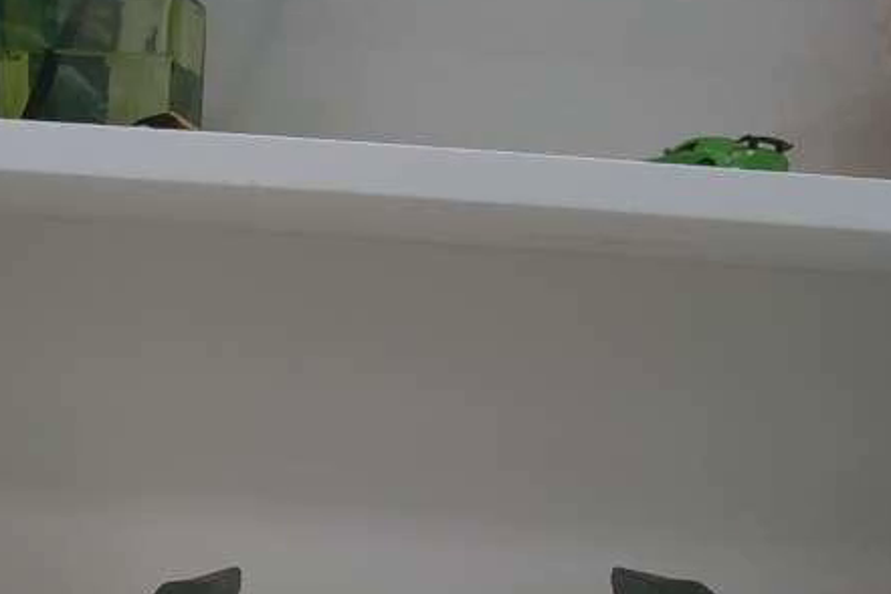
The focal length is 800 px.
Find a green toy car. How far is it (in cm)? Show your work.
Pixel: (724, 150)
Endpoints: (672, 146), (789, 155)
Size in the image = sqrt((789 - 672)**2 + (155 - 146)**2) = 117 px
Physical size ~ 4.7 cm
Distance = focal length * physical size / size in the image = 800 * 4.7 / 117 = 32.1 cm
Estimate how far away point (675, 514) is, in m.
0.535
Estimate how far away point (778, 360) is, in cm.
51.8
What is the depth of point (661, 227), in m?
0.317
